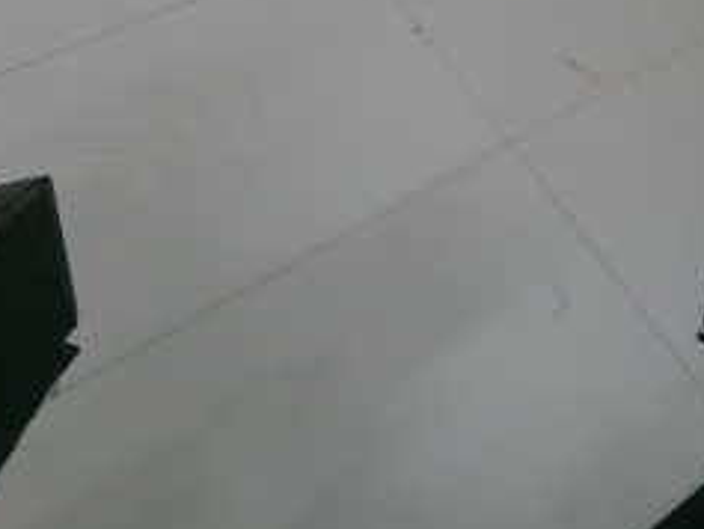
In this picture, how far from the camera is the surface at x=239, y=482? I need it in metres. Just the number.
0.155
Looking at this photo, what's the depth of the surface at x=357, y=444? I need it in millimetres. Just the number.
162
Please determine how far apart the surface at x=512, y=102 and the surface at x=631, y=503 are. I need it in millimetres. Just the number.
123
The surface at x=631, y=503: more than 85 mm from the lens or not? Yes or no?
yes
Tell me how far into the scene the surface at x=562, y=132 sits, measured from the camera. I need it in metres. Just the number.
0.205
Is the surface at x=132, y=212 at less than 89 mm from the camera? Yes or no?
no
